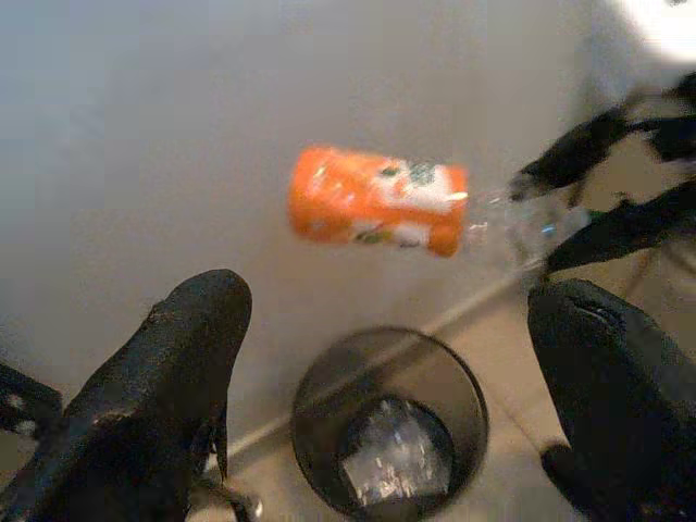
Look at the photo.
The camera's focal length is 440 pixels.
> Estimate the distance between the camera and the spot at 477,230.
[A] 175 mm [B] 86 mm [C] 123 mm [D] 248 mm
[D] 248 mm
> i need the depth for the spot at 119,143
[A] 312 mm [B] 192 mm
[A] 312 mm
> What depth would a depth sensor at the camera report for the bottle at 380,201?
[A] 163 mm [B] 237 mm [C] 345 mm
[B] 237 mm
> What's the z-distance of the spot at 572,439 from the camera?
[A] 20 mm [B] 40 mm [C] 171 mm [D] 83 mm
[D] 83 mm
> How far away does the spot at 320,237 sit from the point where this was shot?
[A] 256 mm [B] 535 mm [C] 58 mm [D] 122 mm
[A] 256 mm
